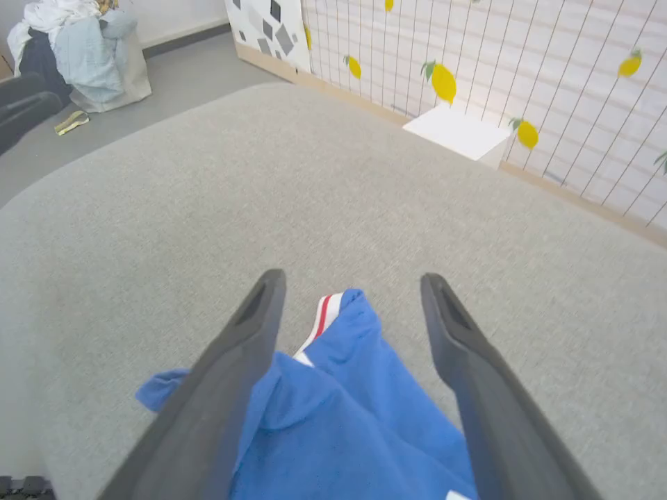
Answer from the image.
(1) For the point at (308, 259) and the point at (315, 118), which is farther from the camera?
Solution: The point at (315, 118).
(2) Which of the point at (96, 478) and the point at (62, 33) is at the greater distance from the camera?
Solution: The point at (62, 33).
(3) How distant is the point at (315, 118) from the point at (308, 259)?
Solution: ~250 mm.
